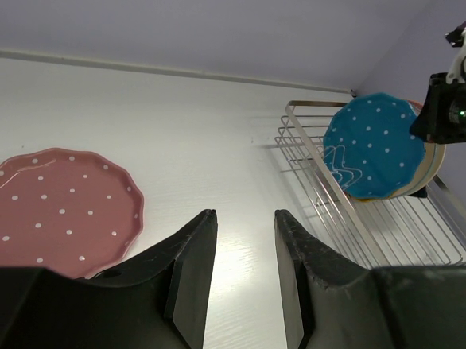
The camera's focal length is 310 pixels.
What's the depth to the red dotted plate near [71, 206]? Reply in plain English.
Estimated at 39.5 centimetres.
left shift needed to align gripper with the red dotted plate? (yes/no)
Yes
